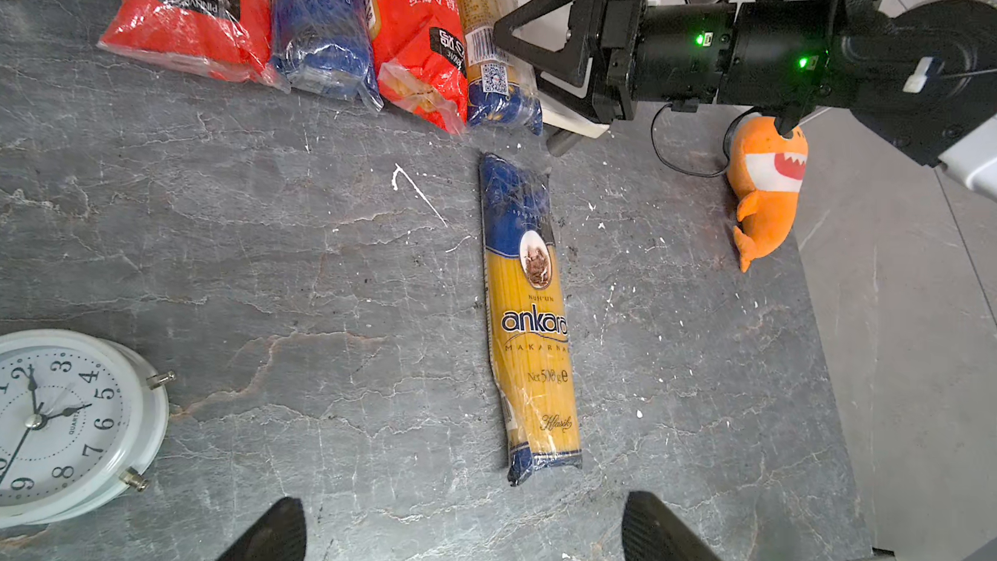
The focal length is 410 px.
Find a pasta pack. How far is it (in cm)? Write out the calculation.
Location: (522, 271)
Edge pixels: (508, 162), (543, 468)
Span in pixels = √((543 - 508)² + (468 - 162)²) = 308 px
Actual span ≈ 26.4 cm
Distance = focal length · actual span / span in pixels = 410 · 26.4 / 308 = 35.1 cm
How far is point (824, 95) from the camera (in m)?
0.243
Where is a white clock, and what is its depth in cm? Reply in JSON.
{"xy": [29, 433], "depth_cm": 18.6}
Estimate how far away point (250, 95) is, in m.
0.320
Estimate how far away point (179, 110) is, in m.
0.291
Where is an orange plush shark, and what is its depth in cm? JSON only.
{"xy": [768, 160], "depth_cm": 59.6}
